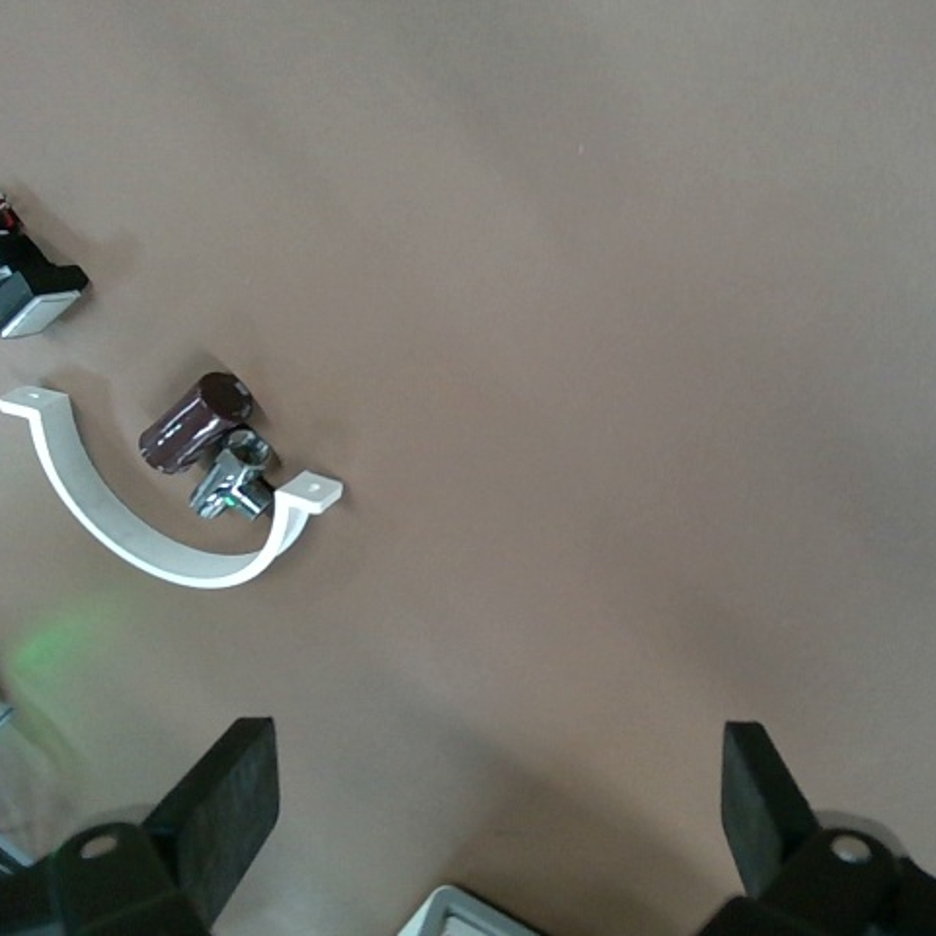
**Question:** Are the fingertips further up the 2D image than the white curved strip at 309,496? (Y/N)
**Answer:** N

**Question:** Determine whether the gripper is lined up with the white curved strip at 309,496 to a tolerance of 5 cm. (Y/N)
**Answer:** N

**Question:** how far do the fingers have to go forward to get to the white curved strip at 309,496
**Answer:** 22.3 cm

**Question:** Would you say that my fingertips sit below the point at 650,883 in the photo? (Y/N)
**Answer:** N

